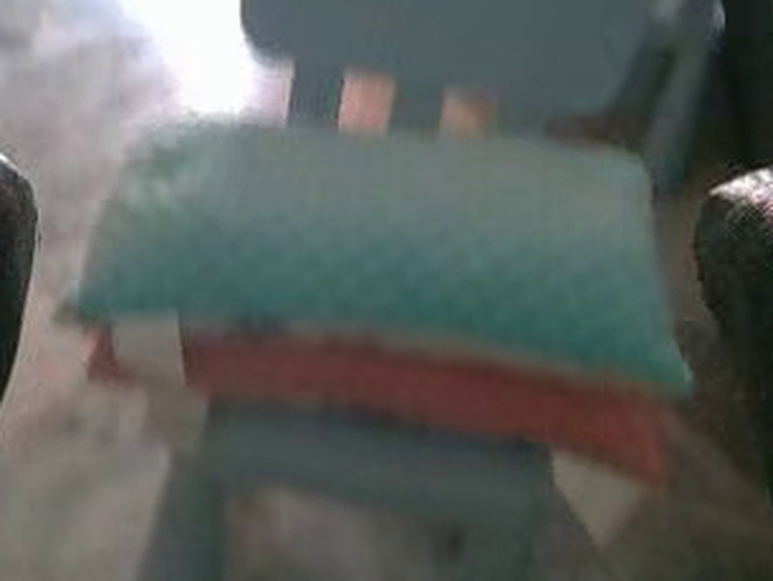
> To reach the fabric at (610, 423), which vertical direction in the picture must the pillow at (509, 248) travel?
down
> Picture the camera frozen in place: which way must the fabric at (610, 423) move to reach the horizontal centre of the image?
left
